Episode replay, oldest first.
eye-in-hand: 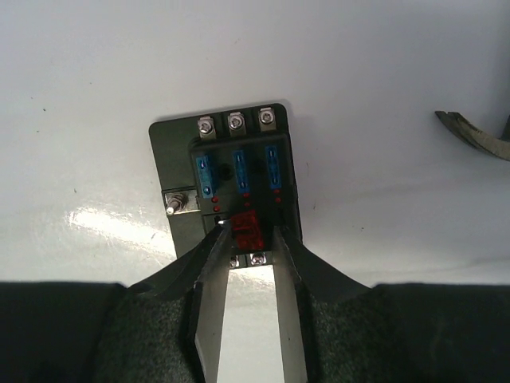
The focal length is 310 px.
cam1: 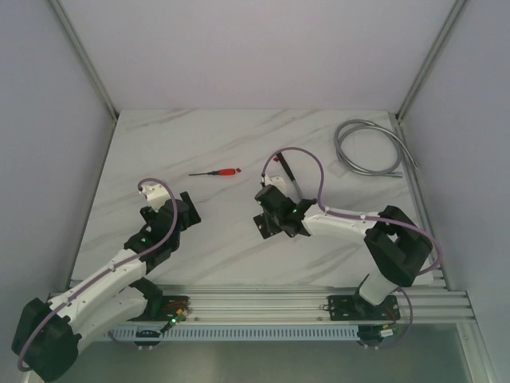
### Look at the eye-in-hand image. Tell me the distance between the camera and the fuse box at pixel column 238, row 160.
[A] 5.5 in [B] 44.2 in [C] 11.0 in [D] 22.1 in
A

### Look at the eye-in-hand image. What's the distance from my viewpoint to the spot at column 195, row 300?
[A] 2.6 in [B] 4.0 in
A

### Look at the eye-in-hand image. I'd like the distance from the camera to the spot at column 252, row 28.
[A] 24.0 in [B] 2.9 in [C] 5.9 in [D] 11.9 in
C

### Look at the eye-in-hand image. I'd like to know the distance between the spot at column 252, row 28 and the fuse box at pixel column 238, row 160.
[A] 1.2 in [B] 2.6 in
B

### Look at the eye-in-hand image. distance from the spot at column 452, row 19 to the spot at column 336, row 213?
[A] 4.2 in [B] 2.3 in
A

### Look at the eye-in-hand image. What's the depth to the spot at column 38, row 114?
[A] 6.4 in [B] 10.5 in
A

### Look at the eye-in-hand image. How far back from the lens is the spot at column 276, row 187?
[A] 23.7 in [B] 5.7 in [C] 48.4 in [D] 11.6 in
B

